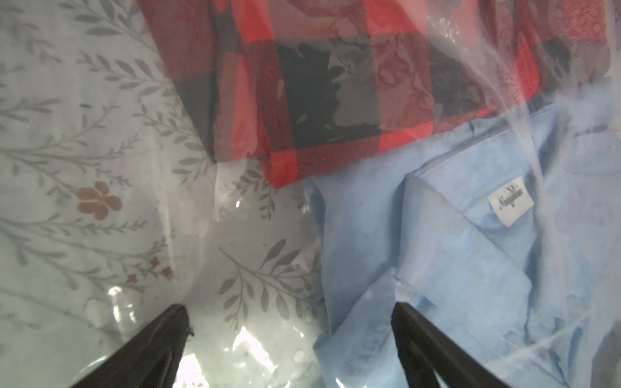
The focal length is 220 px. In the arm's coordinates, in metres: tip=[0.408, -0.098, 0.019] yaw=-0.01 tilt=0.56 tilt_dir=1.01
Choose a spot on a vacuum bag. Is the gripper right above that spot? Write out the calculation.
Vacuum bag: at (268, 346)
Spot straight below the gripper: (287, 300)
Error right in the image ≈ -0.010 m
Error up in the image ≈ -0.020 m
Image right, in the arm's axes = (cos(yaw), sin(yaw)) = (cos(-0.01), sin(-0.01)) = (1.000, -0.010)
Image up, in the arm's axes = (-sin(yaw), cos(yaw)) = (0.010, 1.000)
Move = error right · image right + error up · image up = -0.010 · (1.000, -0.010) + (-0.020) · (0.010, 1.000) = (-0.010, -0.020) m
Target = tip + move = (0.408, -0.098) + (-0.010, -0.020) = (0.398, -0.118) m
Distance to move = √((-0.010)² + (-0.020)²) = 0.022 m
Lined up (within 0.02 m)? 0.022 ≥ 0.02, so no
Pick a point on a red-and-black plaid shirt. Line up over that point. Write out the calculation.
Red-and-black plaid shirt: at (335, 100)
Spot straight below the gripper: (287, 300)
Error right in the image ≈ 0.021 m
Error up in the image ≈ 0.091 m
Image right, in the arm's axes = (cos(yaw), sin(yaw)) = (cos(-0.01), sin(-0.01)) = (1.000, -0.010)
Image up, in the arm's axes = (-sin(yaw), cos(yaw)) = (0.010, 1.000)
Move = error right · image right + error up · image up = 0.021 · (1.000, -0.010) + 0.091 · (0.010, 1.000) = (0.022, 0.091) m
Target = tip + move = (0.408, -0.098) + (0.022, 0.091) = (0.430, -0.007) m
Distance to move = √(0.022² + 0.091²) = 0.094 m
Lined up to begin with (within 0.02 m)? 0.094 ≥ 0.02, so no
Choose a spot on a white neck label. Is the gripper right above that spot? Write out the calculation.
White neck label: at (510, 204)
Spot straight below the gripper: (287, 300)
Error right in the image ≈ 0.136 m
Error up in the image ≈ 0.042 m
Image right, in the arm's axes = (cos(yaw), sin(yaw)) = (cos(-0.01), sin(-0.01)) = (1.000, -0.010)
Image up, in the arm's axes = (-sin(yaw), cos(yaw)) = (0.010, 1.000)
Move = error right · image right + error up · image up = 0.136 · (1.000, -0.010) + 0.042 · (0.010, 1.000) = (0.136, 0.041) m
Target = tip + move = (0.408, -0.098) + (0.136, 0.041) = (0.544, -0.057) m
Distance to move = √(0.136² + 0.041²) = 0.142 m
Lined up (within 0.02 m)? 0.142 ≥ 0.02, so no
